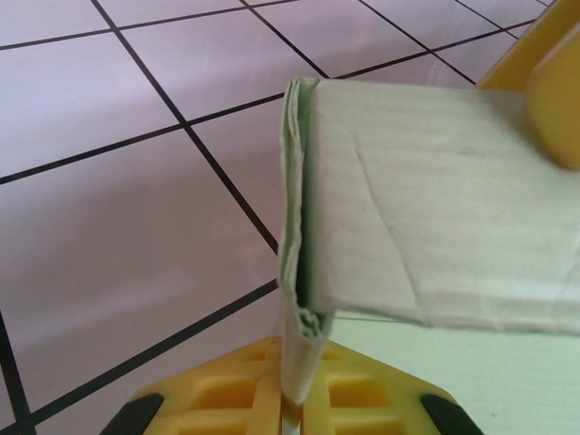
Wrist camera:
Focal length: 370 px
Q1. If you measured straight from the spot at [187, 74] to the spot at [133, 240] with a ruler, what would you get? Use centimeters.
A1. approximately 11.7 cm

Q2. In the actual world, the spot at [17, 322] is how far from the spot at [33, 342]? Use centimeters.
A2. approximately 1.0 cm

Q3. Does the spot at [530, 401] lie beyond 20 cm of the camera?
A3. no

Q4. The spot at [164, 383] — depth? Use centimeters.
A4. approximately 6.7 cm

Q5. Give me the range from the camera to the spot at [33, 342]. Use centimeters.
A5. approximately 12.1 cm

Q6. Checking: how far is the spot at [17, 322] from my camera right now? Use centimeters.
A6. approximately 12.4 cm

